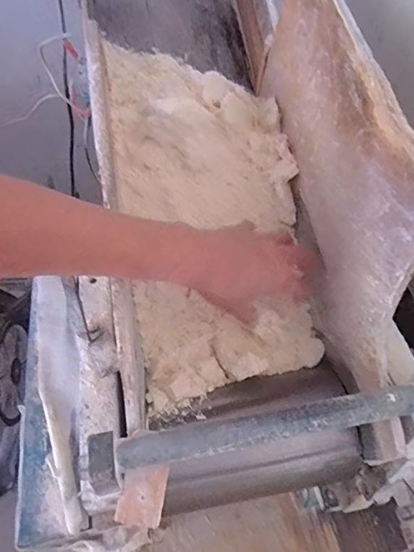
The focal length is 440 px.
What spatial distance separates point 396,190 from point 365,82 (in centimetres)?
10.9

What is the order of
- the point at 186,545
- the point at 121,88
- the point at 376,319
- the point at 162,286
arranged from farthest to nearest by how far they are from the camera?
the point at 186,545
the point at 121,88
the point at 162,286
the point at 376,319

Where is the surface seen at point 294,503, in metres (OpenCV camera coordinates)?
(0.155, 0.404, 0.775)

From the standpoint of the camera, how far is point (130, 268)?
36.3 cm

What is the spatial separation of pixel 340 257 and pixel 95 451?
0.307 metres

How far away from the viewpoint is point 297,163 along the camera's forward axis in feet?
1.811

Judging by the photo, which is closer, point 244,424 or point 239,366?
point 244,424

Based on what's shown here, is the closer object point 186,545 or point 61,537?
point 61,537

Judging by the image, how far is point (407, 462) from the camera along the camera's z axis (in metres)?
0.441

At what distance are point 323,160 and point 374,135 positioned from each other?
9.8cm

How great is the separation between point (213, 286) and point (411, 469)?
0.922 feet

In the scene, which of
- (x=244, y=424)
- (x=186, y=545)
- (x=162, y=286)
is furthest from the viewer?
(x=186, y=545)

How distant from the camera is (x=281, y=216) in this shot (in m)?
0.568

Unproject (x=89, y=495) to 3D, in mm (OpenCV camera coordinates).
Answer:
(-98, 182, 364)

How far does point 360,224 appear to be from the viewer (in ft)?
1.395

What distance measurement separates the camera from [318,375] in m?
0.525

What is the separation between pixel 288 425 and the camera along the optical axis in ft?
1.192

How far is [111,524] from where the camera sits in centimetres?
38.9

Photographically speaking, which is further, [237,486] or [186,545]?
[186,545]

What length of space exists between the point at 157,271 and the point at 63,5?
32.71 inches

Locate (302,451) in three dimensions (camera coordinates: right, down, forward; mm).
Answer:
(103, 190, 472)

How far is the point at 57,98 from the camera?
1094mm

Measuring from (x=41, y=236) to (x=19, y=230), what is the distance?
0.63 inches
